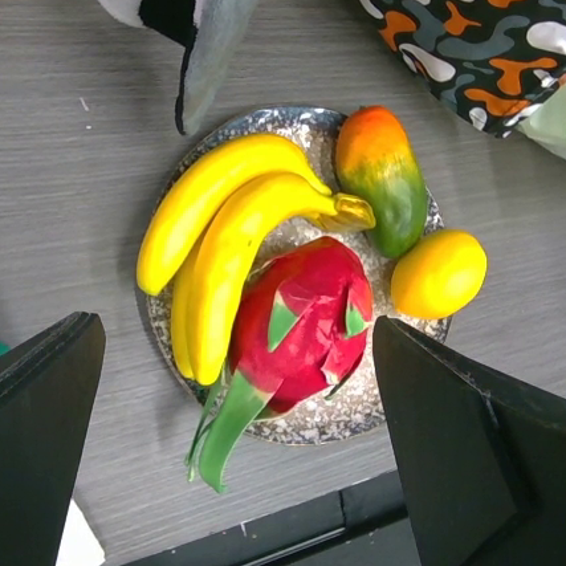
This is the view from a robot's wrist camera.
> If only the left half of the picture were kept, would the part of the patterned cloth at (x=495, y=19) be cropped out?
yes
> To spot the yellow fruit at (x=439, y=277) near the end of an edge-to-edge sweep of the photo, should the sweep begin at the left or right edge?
left
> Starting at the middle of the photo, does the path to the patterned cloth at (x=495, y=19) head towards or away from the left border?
away from
